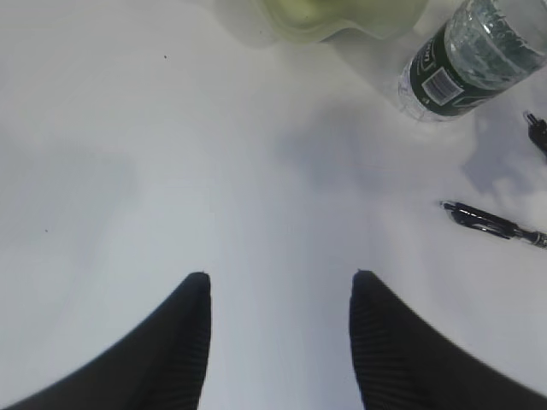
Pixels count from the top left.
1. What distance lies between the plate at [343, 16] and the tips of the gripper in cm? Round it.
27 cm
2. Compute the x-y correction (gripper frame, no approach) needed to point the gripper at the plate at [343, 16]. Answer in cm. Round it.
5 cm to the right, 8 cm up
